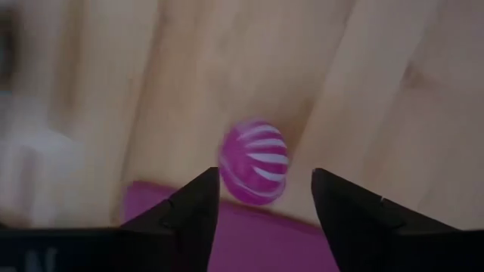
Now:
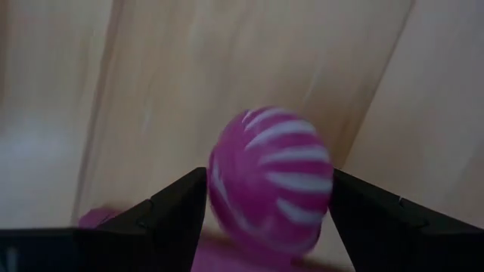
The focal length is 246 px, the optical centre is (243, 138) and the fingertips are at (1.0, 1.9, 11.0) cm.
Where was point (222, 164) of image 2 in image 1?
[227, 157]
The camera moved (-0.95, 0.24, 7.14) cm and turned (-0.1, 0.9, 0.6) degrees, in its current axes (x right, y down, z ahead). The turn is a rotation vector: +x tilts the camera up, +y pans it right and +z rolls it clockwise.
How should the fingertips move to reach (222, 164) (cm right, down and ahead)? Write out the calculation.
In image 1: (227, 157)
Lens distortion: small
Corrected for the turn = (227, 157) rotated by (0.1, -0.9, -0.6) degrees = (223, 157)
Shift in y = 157 - 164 = -7 px, too small to triangulate
Depth ~ 9.0 cm
Right of the camera = (x - centre x) * depth / focal length = (222 - 243) * 9.0 / 246 = -0.8 cm
Down from the camera = (y - centre y) * depth / focal length = (164 - 138) * 9.0 / 246 = 1.0 cm
Offset = (right, down, depth) - fingertips = (-0.8, 1.0, 9.0) - (1.0, 1.9, 11.0) = (-1.8, -0.9, -2.0) cm
Would closing now pinch that exact spot? maybe
